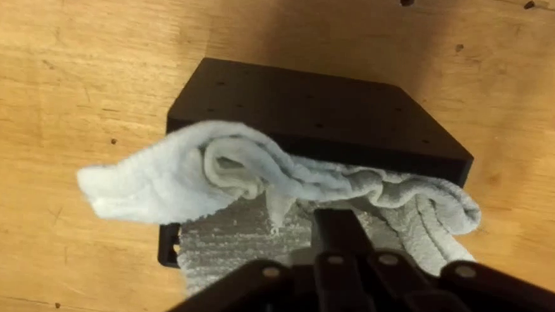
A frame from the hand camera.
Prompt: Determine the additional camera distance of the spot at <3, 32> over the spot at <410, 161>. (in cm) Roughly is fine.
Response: 11

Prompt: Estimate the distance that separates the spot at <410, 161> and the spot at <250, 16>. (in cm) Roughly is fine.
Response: 16

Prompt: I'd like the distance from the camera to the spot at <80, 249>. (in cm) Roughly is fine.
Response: 38

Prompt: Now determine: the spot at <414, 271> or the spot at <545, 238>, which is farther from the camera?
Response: spot at <545, 238>

